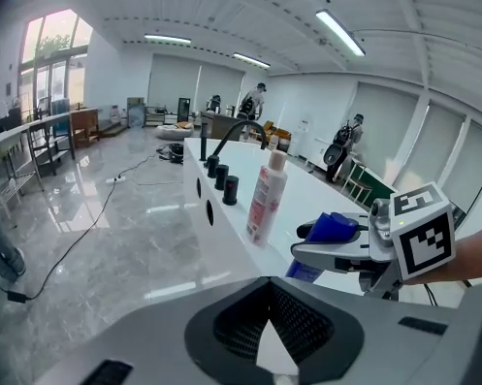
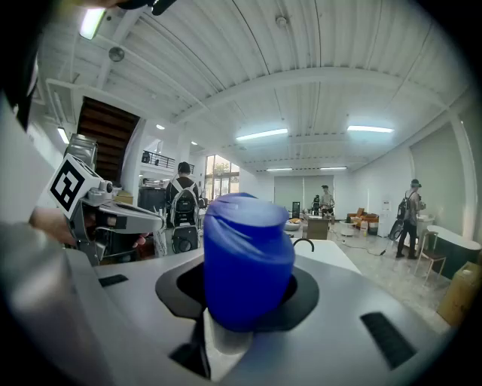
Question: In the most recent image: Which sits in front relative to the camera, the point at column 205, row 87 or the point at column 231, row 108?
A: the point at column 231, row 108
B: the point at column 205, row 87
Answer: B: the point at column 205, row 87

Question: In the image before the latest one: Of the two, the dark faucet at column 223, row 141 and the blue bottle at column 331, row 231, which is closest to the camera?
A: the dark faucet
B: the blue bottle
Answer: B: the blue bottle

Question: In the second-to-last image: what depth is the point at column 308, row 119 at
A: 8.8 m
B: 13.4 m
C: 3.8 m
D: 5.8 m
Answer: C: 3.8 m

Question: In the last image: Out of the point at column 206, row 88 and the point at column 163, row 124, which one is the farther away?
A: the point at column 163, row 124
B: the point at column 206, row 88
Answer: A: the point at column 163, row 124

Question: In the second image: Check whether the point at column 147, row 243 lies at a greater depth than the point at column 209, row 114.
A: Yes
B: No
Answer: B: No

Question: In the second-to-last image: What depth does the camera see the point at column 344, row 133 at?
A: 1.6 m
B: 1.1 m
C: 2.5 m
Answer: C: 2.5 m

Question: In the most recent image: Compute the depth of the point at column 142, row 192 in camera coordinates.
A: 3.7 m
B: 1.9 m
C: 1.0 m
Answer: B: 1.9 m

